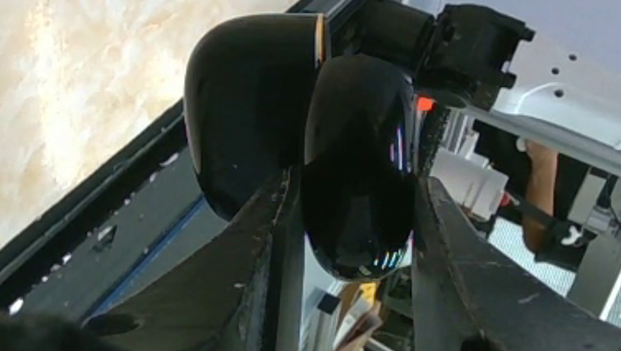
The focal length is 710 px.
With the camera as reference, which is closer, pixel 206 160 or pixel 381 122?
pixel 381 122

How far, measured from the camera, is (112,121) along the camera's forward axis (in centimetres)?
37.2

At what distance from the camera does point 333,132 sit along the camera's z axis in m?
0.13

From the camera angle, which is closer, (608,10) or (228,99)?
(228,99)

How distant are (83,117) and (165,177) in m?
0.11

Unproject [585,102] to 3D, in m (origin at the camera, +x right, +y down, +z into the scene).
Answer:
(0.227, -0.060, 0.570)

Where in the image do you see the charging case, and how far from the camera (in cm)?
(246, 102), 14.2 cm

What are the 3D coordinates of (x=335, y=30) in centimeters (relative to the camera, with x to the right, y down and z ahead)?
(2.2, -12.4, 60.0)

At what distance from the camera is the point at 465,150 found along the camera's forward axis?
1.37 meters

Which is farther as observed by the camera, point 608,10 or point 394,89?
point 608,10

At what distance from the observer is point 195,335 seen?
0.07m

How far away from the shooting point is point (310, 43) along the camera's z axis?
142 millimetres

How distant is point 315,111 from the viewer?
0.431 ft

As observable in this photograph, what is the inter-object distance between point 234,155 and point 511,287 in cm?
7.1

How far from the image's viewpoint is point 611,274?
1172 mm

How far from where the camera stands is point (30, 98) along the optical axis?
1.012 feet

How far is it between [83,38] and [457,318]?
27.8cm

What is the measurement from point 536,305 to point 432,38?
0.56m
